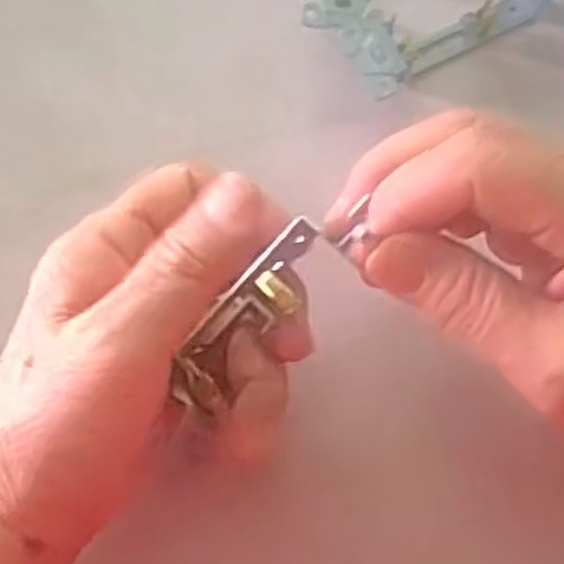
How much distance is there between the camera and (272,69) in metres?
0.366

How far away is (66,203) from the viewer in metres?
0.352

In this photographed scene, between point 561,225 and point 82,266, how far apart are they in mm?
143

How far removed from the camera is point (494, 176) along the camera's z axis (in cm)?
24.3

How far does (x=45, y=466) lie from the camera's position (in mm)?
255

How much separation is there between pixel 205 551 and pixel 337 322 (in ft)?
0.311

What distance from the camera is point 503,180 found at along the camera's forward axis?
9.59 inches

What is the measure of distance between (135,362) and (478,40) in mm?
213

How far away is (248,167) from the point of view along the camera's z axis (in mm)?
360

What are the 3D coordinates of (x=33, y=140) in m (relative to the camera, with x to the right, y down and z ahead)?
(-0.101, -0.058, 0.357)

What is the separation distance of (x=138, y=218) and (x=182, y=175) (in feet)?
0.076

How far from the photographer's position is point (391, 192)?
258 mm

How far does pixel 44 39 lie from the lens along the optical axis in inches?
14.35

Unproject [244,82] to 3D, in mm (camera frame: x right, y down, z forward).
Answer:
(-16, -84, 364)

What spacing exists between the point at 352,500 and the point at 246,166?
0.446ft

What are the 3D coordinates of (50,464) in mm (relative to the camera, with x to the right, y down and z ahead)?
(-65, 51, 255)

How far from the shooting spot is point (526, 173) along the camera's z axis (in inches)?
9.60

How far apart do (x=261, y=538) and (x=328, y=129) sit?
162 mm
